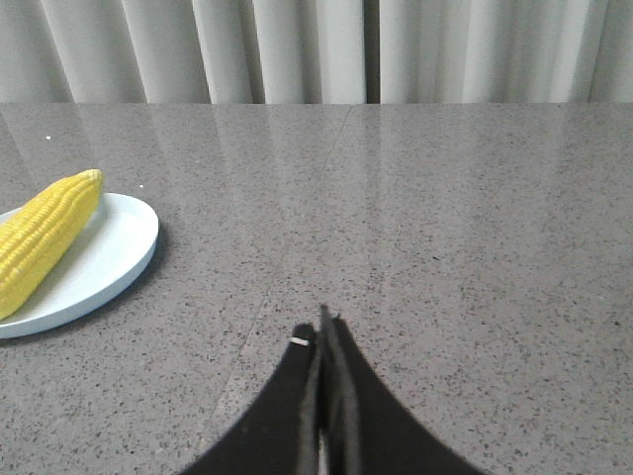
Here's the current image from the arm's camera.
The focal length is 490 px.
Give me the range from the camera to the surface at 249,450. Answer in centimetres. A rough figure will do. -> The camera is 7 centimetres from the surface at 249,450.
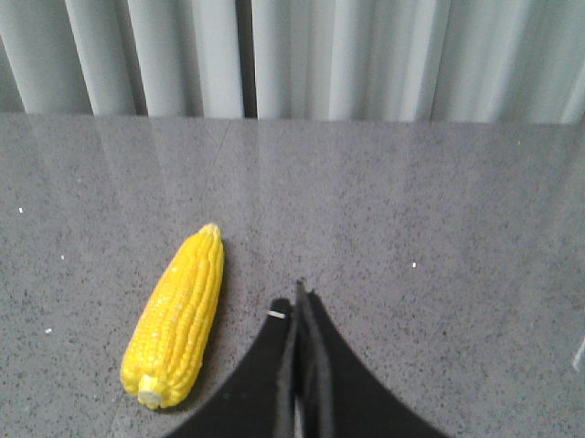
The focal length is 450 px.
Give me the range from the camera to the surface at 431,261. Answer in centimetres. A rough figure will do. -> The camera is 43 centimetres from the surface at 431,261.
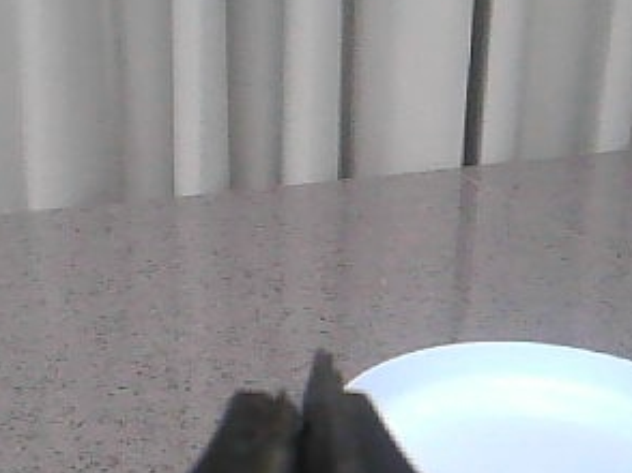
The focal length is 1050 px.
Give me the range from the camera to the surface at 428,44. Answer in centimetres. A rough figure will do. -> The camera is 83 centimetres from the surface at 428,44.
